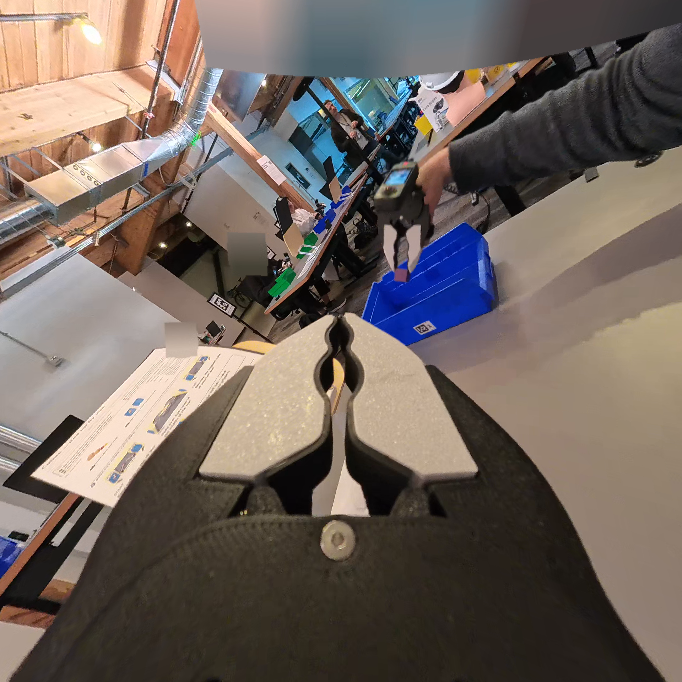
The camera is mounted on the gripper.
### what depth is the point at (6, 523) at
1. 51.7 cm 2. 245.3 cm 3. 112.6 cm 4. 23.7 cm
2

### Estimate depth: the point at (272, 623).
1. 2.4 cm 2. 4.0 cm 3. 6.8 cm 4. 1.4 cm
2

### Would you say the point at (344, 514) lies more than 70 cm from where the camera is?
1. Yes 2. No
2

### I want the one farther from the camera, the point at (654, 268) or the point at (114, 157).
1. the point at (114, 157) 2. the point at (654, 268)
1

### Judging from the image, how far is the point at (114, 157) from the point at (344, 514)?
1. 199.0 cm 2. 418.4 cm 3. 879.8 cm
2

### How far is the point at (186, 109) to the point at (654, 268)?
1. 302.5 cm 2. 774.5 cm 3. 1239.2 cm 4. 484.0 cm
4

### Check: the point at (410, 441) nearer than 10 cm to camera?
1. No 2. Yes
2

